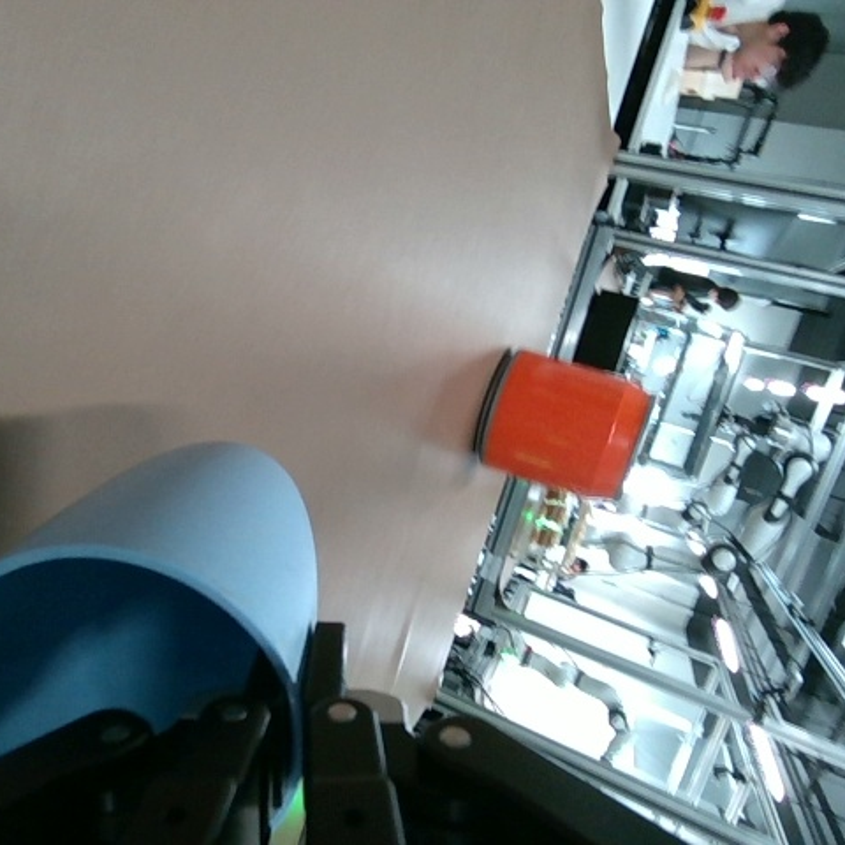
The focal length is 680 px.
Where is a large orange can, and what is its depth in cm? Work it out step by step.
Location: (562, 423)
Edges: (545, 482), (578, 365)
Size in pixels = sqrt((578 - 545)^2 + (482 - 365)^2) = 122 px
True size: about 17.1 cm
Depth = focal length * true size / size in pixels = 680 * 17.1 / 122 = 95.3 cm
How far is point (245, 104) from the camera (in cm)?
26.8
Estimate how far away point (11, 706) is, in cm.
15.3
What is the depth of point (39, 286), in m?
0.21
